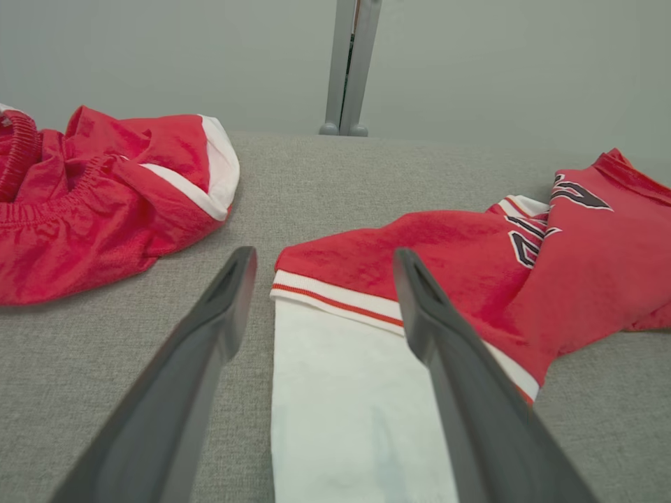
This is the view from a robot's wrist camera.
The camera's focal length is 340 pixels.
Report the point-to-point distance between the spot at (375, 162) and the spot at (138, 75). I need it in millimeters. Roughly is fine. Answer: 521
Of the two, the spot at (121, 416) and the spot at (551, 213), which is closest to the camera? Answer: spot at (121, 416)
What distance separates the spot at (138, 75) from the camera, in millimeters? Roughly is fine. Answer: 591
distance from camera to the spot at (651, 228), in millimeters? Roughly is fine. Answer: 258
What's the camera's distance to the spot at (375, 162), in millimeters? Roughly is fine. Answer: 364
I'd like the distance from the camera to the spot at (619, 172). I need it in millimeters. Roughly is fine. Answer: 368
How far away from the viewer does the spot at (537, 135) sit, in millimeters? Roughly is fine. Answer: 820
